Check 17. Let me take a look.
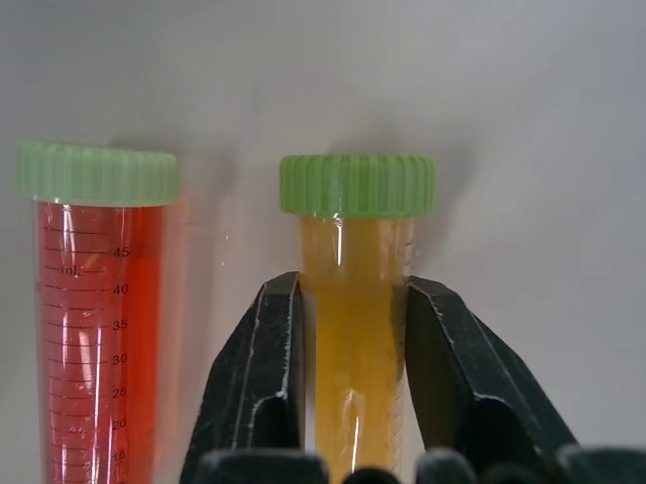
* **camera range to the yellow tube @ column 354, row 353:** 9 cm
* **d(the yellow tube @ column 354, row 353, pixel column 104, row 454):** 8 cm
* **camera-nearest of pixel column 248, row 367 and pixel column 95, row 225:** pixel column 248, row 367
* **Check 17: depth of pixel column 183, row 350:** 13 cm
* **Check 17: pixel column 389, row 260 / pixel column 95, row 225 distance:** 7 cm
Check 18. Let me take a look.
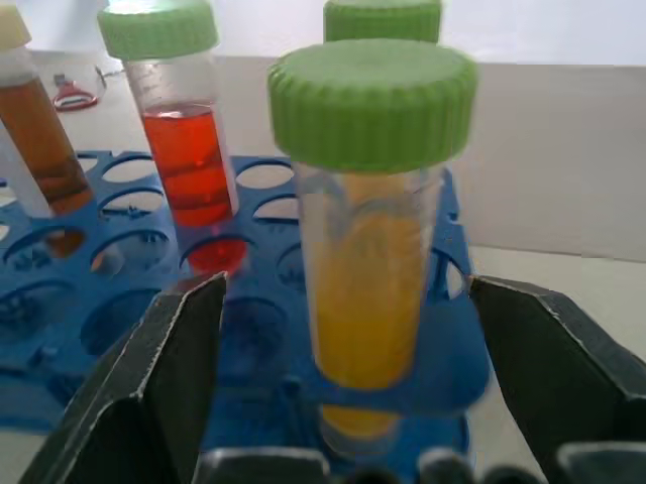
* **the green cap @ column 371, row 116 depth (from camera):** 6 cm
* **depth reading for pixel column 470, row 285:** 10 cm
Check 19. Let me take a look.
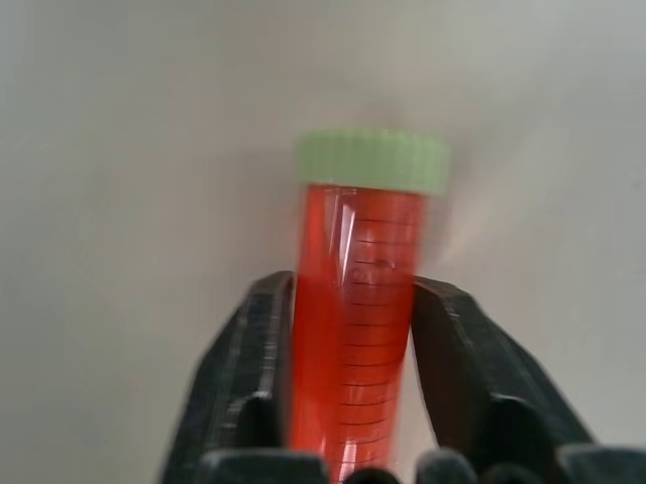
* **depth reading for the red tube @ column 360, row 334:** 9 cm
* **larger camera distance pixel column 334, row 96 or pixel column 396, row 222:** pixel column 334, row 96
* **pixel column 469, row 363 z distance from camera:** 6 cm
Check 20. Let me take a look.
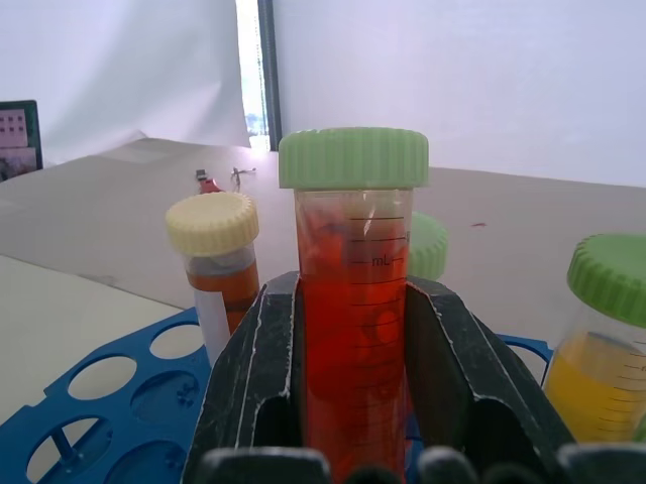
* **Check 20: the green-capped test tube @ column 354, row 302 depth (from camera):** 8 cm
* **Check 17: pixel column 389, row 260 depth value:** 9 cm
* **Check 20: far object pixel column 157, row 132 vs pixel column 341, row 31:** pixel column 157, row 132
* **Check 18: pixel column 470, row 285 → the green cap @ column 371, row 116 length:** 6 cm
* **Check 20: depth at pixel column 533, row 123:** 71 cm
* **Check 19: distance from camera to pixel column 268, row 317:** 8 cm
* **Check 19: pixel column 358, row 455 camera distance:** 9 cm
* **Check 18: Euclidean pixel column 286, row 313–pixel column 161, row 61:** 9 cm
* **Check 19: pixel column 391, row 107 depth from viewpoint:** 11 cm
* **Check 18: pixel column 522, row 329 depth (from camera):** 8 cm
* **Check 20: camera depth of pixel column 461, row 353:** 6 cm
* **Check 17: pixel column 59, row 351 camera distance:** 10 cm
